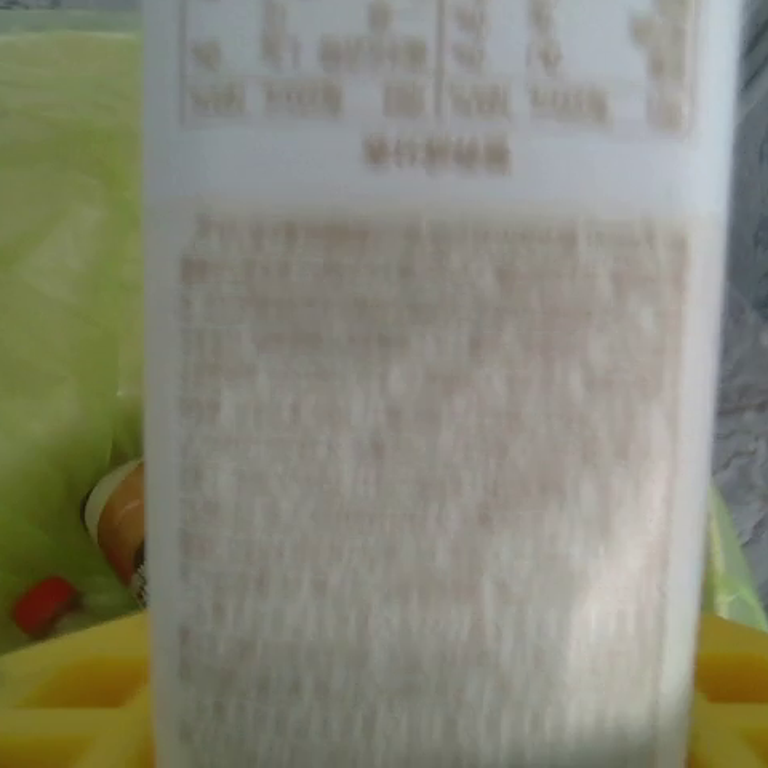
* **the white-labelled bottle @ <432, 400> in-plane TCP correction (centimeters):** 0.1 right, 4.7 up
